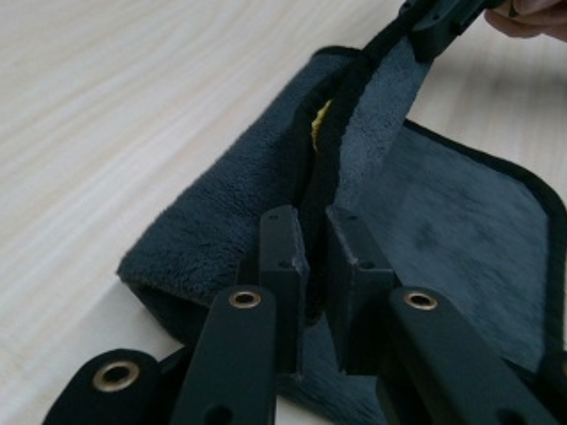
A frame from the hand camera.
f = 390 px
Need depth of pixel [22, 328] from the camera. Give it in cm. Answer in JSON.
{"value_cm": 14.9}
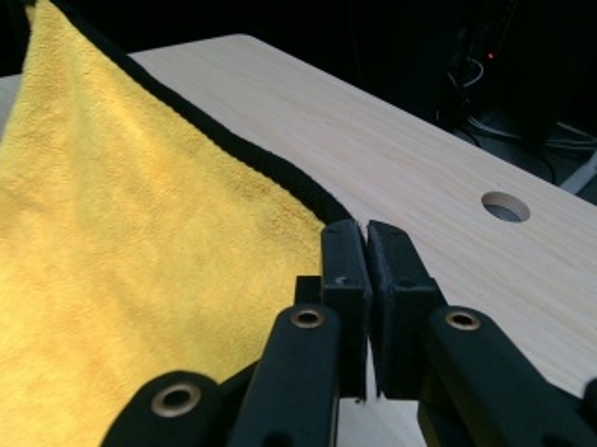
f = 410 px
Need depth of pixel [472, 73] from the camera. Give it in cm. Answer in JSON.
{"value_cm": 187.5}
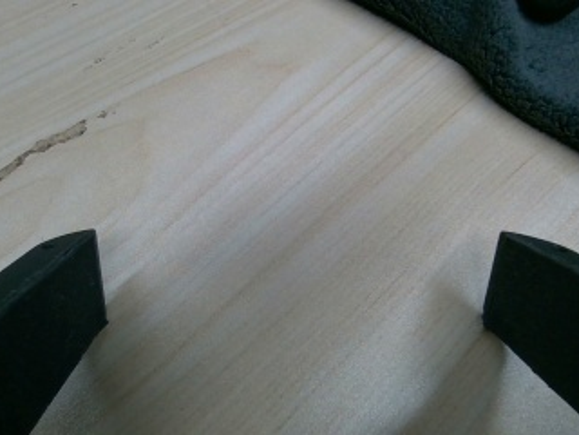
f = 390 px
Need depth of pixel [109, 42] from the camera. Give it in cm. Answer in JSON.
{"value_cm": 13.6}
